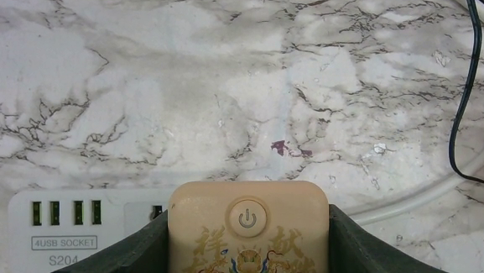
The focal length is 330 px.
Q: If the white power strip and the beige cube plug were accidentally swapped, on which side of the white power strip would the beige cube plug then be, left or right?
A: left
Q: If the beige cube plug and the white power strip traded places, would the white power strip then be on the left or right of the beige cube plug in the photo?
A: right
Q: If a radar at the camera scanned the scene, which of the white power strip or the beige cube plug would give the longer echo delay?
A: the white power strip
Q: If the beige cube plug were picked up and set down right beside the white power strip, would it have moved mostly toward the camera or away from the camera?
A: away from the camera
